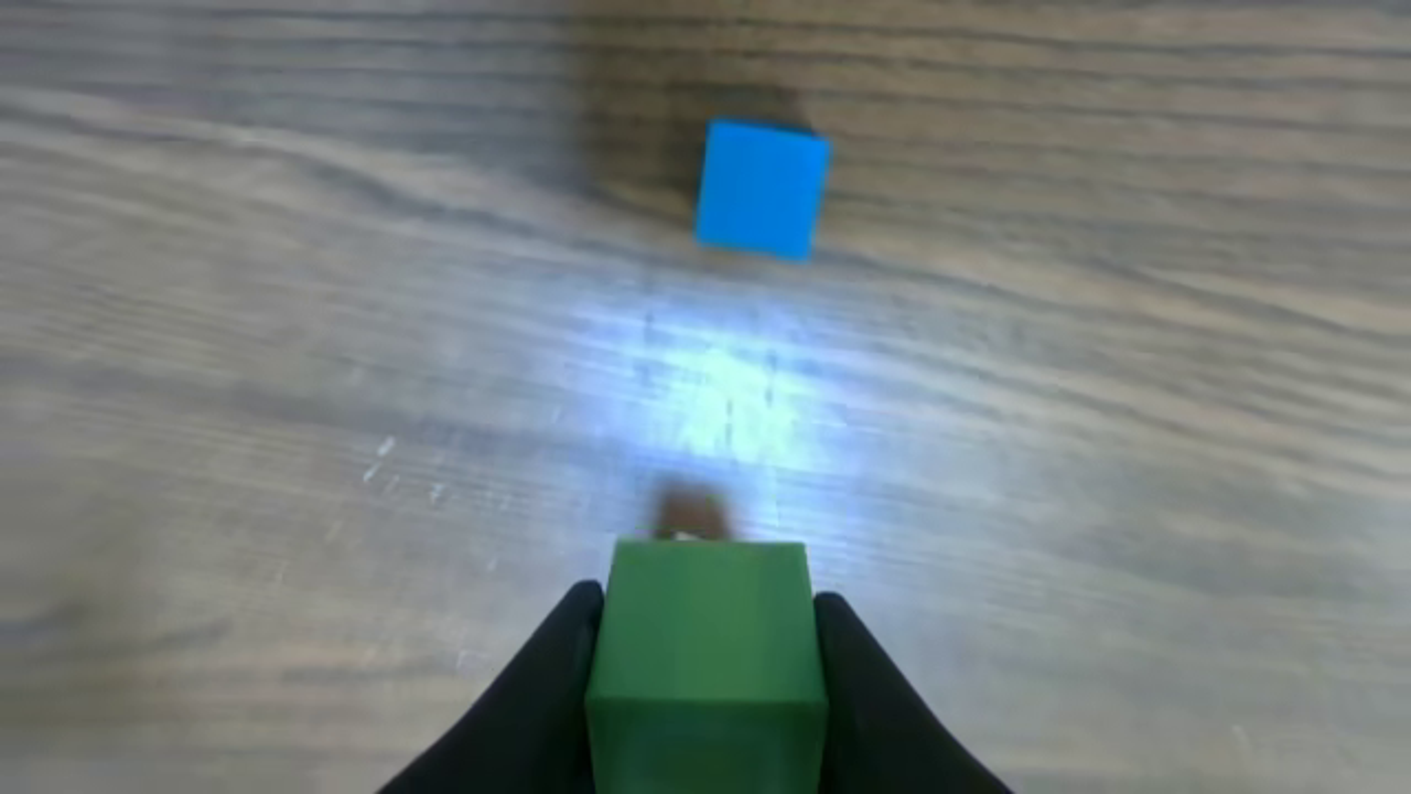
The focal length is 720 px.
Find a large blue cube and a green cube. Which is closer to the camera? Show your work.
Large blue cube: at (766, 162), depth ≈ 15.7 cm
Green cube: at (708, 695), depth ≈ 7.3 cm
Depths: 7.3 < 15.7
Closer to the camera: green cube
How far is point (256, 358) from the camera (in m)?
0.208
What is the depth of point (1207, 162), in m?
0.177
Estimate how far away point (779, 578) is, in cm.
9.0
